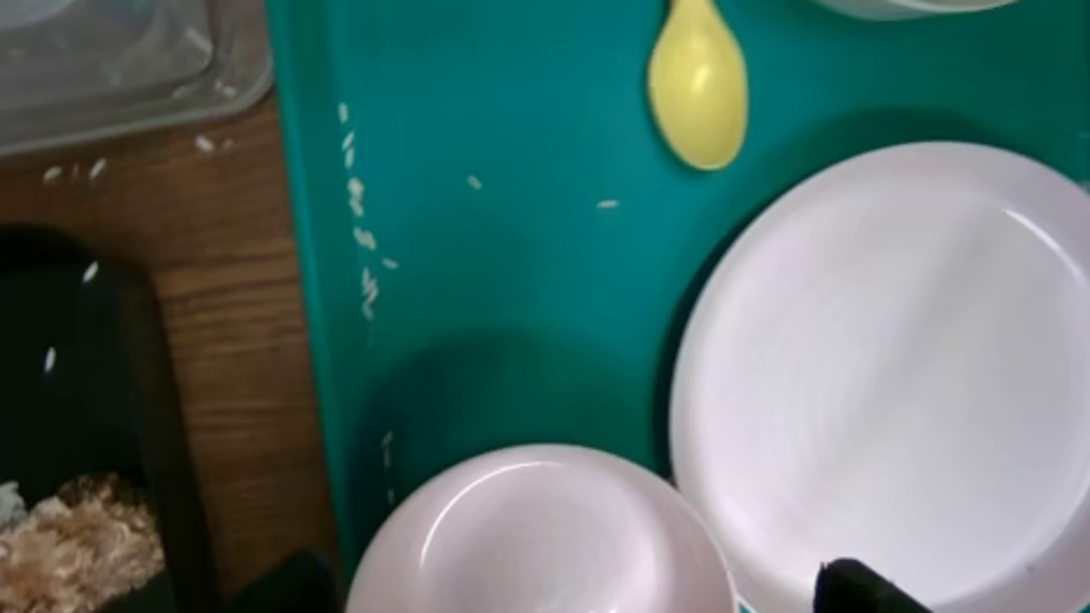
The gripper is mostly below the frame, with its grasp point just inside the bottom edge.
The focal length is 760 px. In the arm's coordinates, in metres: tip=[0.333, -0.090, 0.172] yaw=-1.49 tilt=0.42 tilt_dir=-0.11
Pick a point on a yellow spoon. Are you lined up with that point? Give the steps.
Yellow spoon: at (699, 78)
Spot straight below the gripper: (533, 396)
Error right in the picture ≈ 0.054 m
Error up in the picture ≈ 0.110 m
Picture right, in the arm's axes = (cos(yaw), sin(yaw)) = (cos(-1.49), sin(-1.49)) = (0.081, -0.997)
Picture up, in the arm's axes = (-sin(yaw), cos(yaw)) = (0.997, 0.081)
Move = error right × picture right + error up × picture up = 0.054 × (0.081, -0.997) + 0.110 × (0.997, 0.081) = (0.114, -0.045) m
New position = tip + move = (0.333, -0.090) + (0.114, -0.045) = (0.447, -0.135) m
Length of the move = √(0.114² + (-0.045)²) = 0.123 m
Lined up (within 0.02 m)? 0.123 ≥ 0.02, so no
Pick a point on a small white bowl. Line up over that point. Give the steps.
Small white bowl: at (543, 609)
Spot straight below the gripper: (533, 396)
Error right in the picture ≈ 0.004 m
Error up in the picture ≈ -0.073 m
Picture right, in the arm's axes = (cos(yaw), sin(yaw)) = (cos(-1.49), sin(-1.49)) = (0.081, -0.997)
Picture up, in the arm's axes = (-sin(yaw), cos(yaw)) = (0.997, 0.081)
Move = error right × picture right + error up × picture up = 0.004 × (0.081, -0.997) + (-0.073) × (0.997, 0.081) = (-0.072, -0.010) m
New position = tip + move = (0.333, -0.090) + (-0.072, -0.010) = (0.261, -0.100) m
Length of the move = √((-0.072)² + (-0.010)²) = 0.073 m
Lined up before moving (within 0.02 m)? 0.073 ≥ 0.02, so no
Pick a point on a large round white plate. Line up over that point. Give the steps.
Large round white plate: at (928, 392)
Spot straight below the gripper: (533, 396)
Error right in the picture ≈ 0.146 m
Error up in the picture ≈ 0.002 m
Picture right, in the arm's axes = (cos(yaw), sin(yaw)) = (cos(-1.49), sin(-1.49)) = (0.081, -0.997)
Picture up, in the arm's axes = (-sin(yaw), cos(yaw)) = (0.997, 0.081)
Move = error right × picture right + error up × picture up = 0.146 × (0.081, -0.997) + 0.002 × (0.997, 0.081) = (0.014, -0.145) m
New position = tip + move = (0.333, -0.090) + (0.014, -0.145) = (0.347, -0.235) m
Length of the move = √(0.014² + (-0.145)²) = 0.146 m
Lined up before moving (within 0.02 m)? 0.146 ≥ 0.02, so no
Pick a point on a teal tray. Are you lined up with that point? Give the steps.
Teal tray: at (466, 12)
Spot straight below the gripper: (533, 396)
Error right in the picture ≈ -0.024 m
Error up in the picture ≈ 0.132 m
Picture right, in the arm's axes = (cos(yaw), sin(yaw)) = (cos(-1.49), sin(-1.49)) = (0.081, -0.997)
Picture up, in the arm's axes = (-sin(yaw), cos(yaw)) = (0.997, 0.081)
Move = error right × picture right + error up × picture up = -0.024 × (0.081, -0.997) + 0.132 × (0.997, 0.081) = (0.130, 0.035) m
New position = tip + move = (0.333, -0.090) + (0.130, 0.035) = (0.463, -0.055) m
Length of the move = √(0.130² + 0.035²) = 0.135 m
Lined up (within 0.02 m)? 0.135 ≥ 0.02, so no
